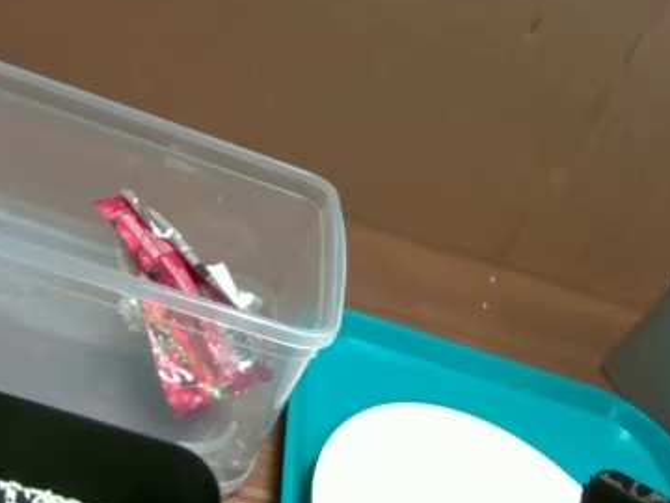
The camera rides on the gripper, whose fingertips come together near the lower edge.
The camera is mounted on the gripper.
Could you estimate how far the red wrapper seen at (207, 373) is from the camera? ~25.3 cm
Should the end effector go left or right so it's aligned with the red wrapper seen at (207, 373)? Left
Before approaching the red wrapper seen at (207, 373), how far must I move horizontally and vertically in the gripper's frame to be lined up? 3.6 cm left, 7.4 cm down
